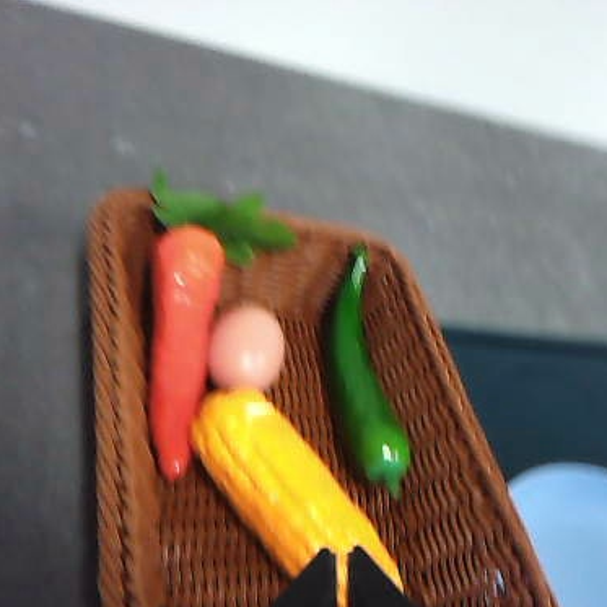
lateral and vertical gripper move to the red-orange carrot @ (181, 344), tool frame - 8 centimeters left, 4 centimeters down
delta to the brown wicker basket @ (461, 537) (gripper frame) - 6 centimeters right, 13 centimeters down, 22 centimeters forward
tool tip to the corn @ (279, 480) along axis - 19 centimeters
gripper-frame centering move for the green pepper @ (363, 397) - 1 centimeter right, 8 centimeters down
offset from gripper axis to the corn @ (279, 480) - 3 centimeters left, 8 centimeters down
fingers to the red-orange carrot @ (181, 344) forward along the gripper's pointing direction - 26 centimeters
